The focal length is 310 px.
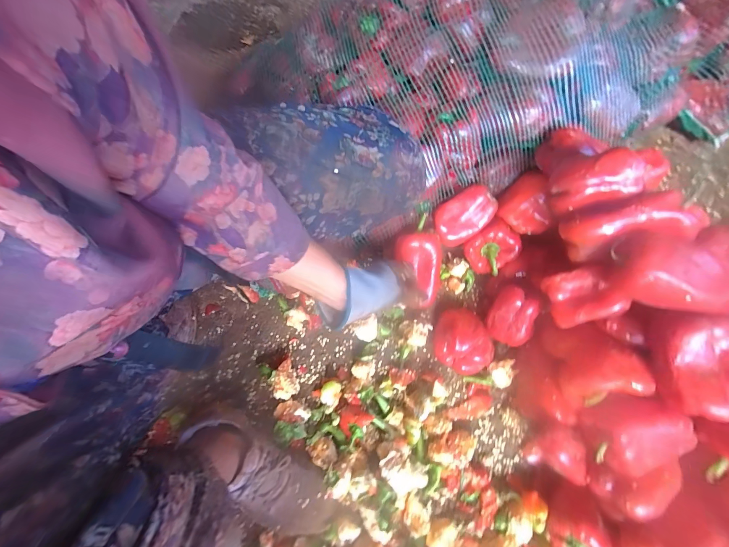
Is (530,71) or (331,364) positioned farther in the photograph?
(331,364)

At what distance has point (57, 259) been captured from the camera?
132mm

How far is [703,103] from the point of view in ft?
1.54

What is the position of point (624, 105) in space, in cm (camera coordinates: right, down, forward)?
(33.3, -21.5, 40.0)

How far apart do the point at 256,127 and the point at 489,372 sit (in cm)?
43.9

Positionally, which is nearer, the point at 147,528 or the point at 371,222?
the point at 147,528

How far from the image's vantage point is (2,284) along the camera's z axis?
0.413ft

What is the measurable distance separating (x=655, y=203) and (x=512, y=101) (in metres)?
0.20

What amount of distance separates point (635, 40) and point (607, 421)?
17.47 inches

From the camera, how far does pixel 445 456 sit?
417mm

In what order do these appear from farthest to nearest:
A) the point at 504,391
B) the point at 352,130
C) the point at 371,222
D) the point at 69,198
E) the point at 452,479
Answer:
the point at 504,391, the point at 452,479, the point at 371,222, the point at 352,130, the point at 69,198

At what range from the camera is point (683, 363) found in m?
0.30

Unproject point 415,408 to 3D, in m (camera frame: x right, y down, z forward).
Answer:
(0.074, 0.194, 0.449)

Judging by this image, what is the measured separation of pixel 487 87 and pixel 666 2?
0.23 meters

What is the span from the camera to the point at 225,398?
1.584 feet

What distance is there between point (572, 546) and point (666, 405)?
0.20 metres

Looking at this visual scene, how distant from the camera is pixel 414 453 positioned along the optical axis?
43.3 centimetres

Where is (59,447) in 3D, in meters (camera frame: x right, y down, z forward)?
(-0.158, 0.090, 0.161)

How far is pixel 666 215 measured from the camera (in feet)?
1.03

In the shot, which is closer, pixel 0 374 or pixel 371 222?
pixel 0 374

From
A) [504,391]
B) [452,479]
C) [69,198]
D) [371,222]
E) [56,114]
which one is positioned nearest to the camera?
[56,114]

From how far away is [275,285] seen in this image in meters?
0.46

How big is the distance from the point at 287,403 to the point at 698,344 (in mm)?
480
